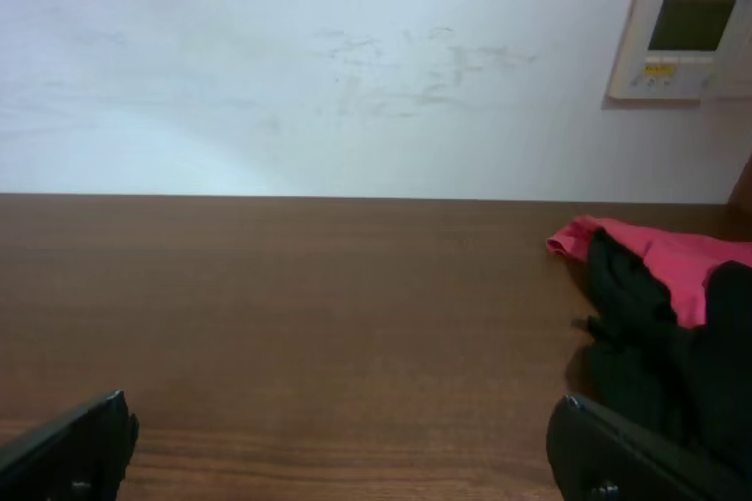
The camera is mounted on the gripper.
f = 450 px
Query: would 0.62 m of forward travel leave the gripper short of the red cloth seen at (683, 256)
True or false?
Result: false
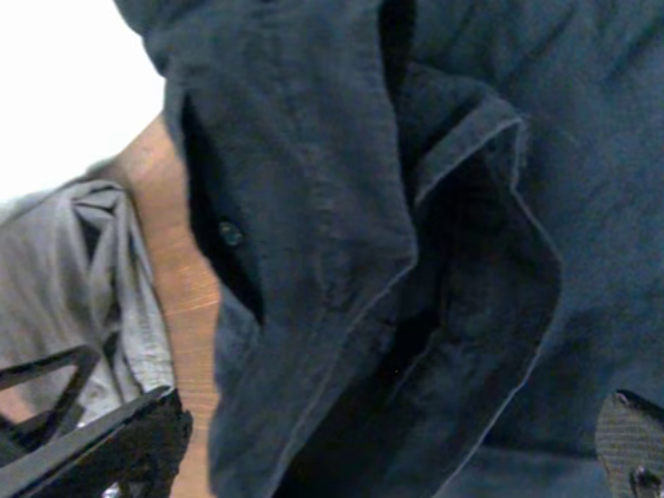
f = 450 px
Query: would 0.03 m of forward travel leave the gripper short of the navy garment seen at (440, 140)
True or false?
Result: true
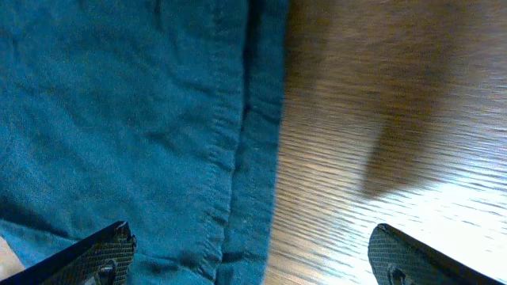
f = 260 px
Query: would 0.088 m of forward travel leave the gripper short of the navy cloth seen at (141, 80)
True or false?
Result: false
